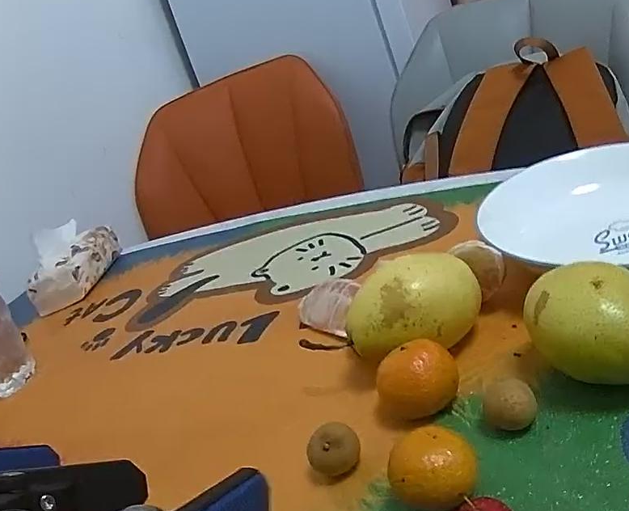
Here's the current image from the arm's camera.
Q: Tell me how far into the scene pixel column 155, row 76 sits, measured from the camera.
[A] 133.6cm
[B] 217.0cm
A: [A] 133.6cm
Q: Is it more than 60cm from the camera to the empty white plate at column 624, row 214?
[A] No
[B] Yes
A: [A] No
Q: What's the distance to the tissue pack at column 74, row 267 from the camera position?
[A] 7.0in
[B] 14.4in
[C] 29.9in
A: [C] 29.9in
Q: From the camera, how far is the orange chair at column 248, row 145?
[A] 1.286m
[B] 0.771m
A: [A] 1.286m
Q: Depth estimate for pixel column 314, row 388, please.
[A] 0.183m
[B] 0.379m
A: [B] 0.379m
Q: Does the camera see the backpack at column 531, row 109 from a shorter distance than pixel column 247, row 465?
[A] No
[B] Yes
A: [A] No
